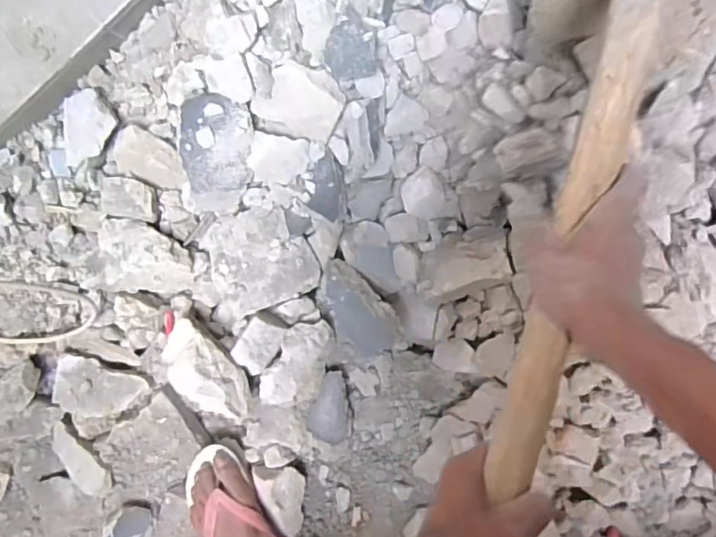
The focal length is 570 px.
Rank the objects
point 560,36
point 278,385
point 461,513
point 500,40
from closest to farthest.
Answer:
point 461,513, point 560,36, point 500,40, point 278,385

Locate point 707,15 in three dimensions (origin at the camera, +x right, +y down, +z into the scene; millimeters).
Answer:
(313, -228, 529)

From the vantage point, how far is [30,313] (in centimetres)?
78.1

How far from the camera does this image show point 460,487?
400mm

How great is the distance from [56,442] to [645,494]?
2.737ft

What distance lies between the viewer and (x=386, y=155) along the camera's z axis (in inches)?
28.96

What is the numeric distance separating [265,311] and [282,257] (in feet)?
0.284

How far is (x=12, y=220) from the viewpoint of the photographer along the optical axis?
0.734 metres

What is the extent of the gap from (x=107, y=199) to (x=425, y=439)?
1.800 feet

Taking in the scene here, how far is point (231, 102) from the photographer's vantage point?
0.705 meters

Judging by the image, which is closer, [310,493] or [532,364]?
[532,364]

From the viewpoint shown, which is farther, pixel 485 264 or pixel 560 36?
pixel 485 264

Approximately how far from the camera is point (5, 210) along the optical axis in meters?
0.722

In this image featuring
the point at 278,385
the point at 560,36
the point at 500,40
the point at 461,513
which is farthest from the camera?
the point at 278,385

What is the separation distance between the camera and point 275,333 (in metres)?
0.767

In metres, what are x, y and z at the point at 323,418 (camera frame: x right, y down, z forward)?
(-0.049, 0.206, 0.777)

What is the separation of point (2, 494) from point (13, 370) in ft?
0.642

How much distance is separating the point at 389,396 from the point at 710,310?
1.341ft

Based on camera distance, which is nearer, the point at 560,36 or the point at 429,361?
the point at 560,36

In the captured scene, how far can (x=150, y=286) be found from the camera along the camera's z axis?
777mm

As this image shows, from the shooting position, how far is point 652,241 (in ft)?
2.238

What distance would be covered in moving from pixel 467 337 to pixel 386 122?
0.303 metres

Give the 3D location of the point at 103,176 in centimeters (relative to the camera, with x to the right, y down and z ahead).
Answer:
(-34.8, -12.6, 75.0)
